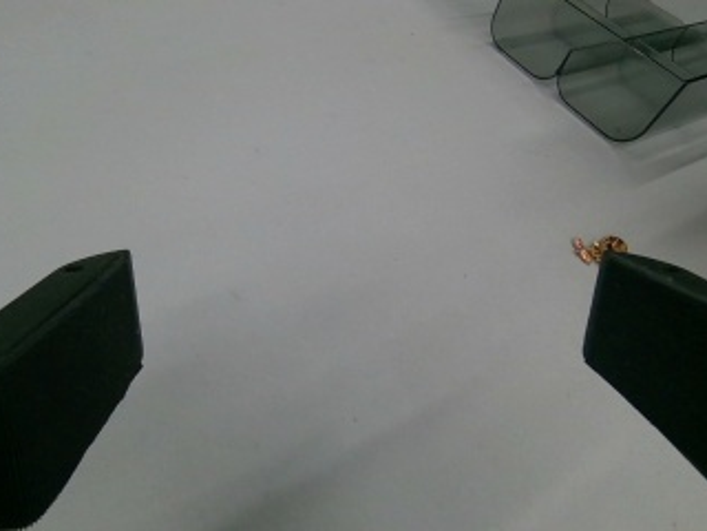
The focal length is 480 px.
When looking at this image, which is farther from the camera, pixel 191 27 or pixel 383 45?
pixel 383 45

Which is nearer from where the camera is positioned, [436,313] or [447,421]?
[447,421]

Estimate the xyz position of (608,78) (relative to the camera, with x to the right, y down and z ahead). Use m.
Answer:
(0.136, -0.100, 0.260)

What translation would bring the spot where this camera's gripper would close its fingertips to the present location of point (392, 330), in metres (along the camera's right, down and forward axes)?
(0.008, 0.016, 0.055)

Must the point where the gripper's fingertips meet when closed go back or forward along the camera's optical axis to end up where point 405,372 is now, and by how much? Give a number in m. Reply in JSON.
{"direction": "forward", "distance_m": 0.046}

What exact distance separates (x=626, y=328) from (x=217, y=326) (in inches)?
4.63

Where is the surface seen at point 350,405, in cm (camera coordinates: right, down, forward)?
(-0.1, 4.3, 14.8)

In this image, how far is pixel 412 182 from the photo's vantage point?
21.7 centimetres

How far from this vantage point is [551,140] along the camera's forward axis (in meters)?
0.261

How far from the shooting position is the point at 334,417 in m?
0.145

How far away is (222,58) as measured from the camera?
24.5 cm

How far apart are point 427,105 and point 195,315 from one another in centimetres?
17.1

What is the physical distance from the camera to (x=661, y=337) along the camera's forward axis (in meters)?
0.070

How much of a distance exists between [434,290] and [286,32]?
0.604 feet

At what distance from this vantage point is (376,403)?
0.150 m

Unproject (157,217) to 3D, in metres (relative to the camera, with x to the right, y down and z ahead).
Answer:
(-0.073, -0.018, 0.175)

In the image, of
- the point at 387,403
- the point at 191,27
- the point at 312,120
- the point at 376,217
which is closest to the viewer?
the point at 387,403

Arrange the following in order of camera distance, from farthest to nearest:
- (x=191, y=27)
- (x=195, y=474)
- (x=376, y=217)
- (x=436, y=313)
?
(x=191, y=27) > (x=376, y=217) > (x=436, y=313) > (x=195, y=474)

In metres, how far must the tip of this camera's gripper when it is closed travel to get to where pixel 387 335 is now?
0.057

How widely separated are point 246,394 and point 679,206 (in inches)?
9.17

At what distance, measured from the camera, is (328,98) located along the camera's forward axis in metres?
0.242

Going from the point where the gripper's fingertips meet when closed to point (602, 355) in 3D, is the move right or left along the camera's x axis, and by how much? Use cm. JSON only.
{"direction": "right", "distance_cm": 3.6}

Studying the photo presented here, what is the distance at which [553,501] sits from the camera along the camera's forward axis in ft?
0.473

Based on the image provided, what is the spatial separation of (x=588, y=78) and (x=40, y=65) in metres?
0.281

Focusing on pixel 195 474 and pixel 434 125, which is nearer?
pixel 195 474

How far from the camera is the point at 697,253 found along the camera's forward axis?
22.8 cm

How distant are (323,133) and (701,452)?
0.190 metres
